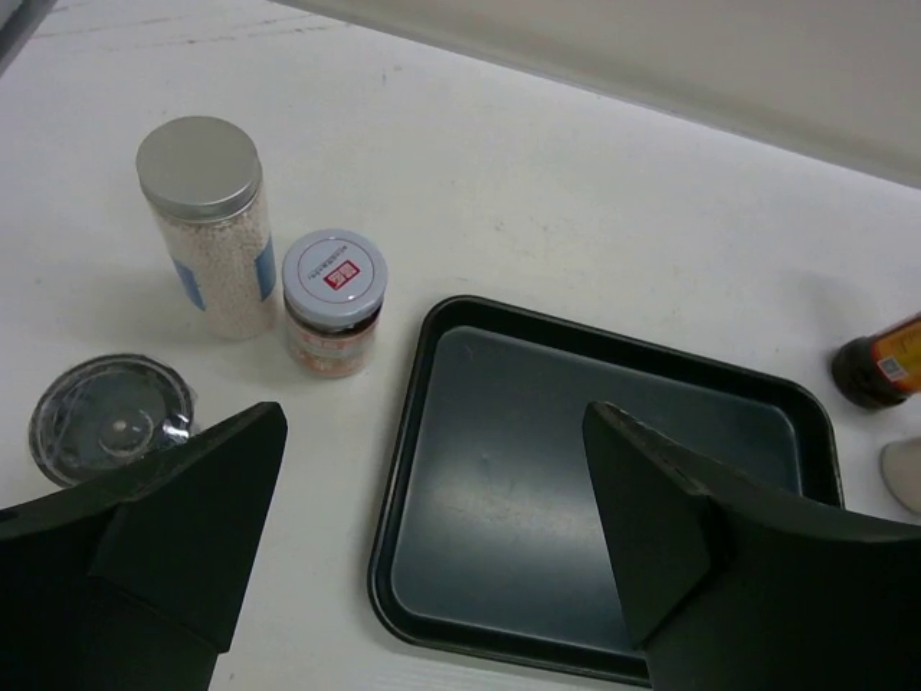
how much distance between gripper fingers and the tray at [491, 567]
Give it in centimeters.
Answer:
25.6 cm
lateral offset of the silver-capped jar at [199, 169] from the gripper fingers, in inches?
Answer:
4.7 in left
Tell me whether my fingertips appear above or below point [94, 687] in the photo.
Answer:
above
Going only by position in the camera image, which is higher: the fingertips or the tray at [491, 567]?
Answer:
the fingertips
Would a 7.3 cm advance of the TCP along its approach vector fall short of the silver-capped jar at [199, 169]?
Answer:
yes
